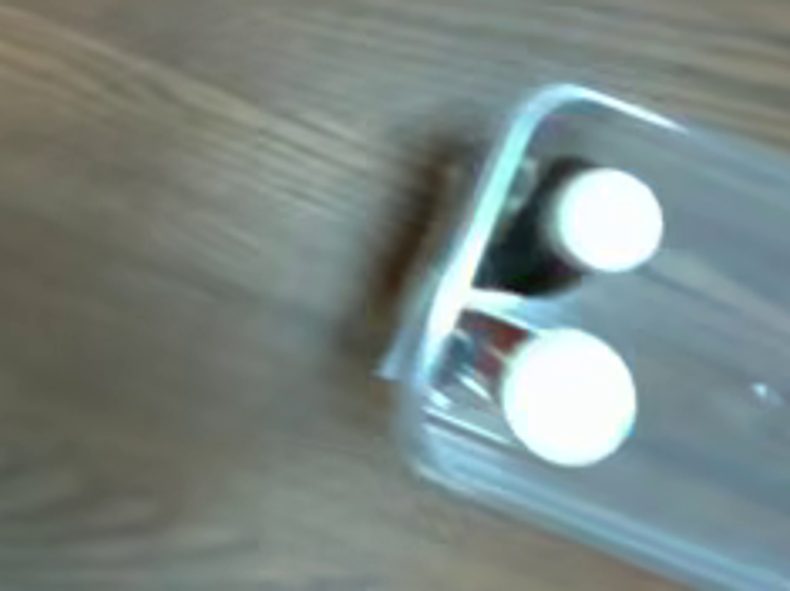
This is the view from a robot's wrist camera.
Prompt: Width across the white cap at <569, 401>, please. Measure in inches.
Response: 1.4in

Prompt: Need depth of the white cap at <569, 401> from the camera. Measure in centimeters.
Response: 29.4cm

